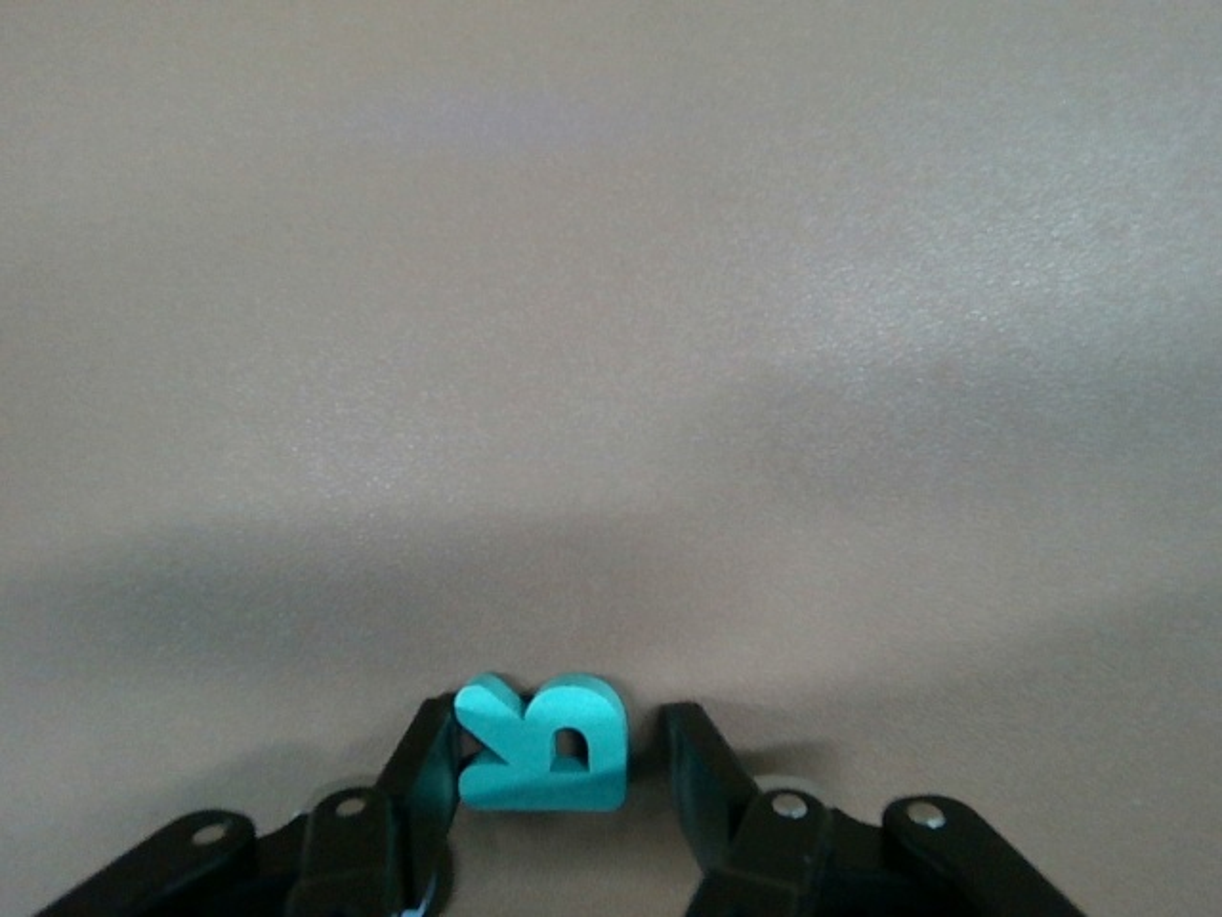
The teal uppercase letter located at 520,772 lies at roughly 14.8 centimeters from the camera.
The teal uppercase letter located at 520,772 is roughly 2.9 centimeters across.
